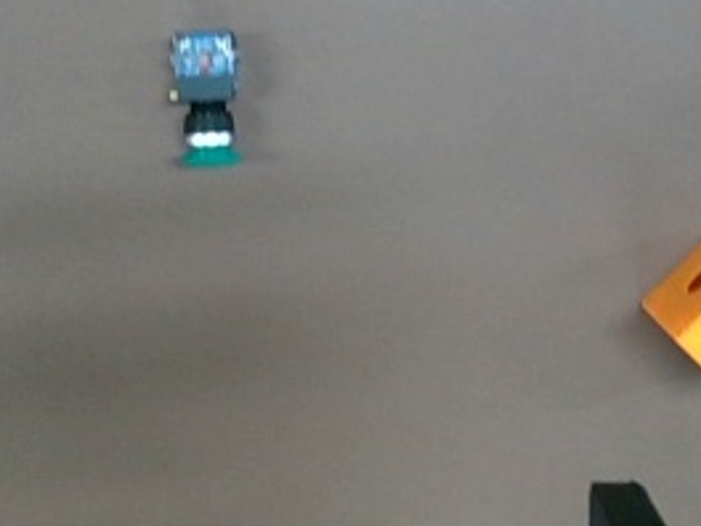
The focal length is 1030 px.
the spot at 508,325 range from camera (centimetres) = 64.6
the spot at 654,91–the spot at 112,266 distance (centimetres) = 34.7
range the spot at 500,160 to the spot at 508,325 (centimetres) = 10.3
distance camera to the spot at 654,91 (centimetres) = 60.8
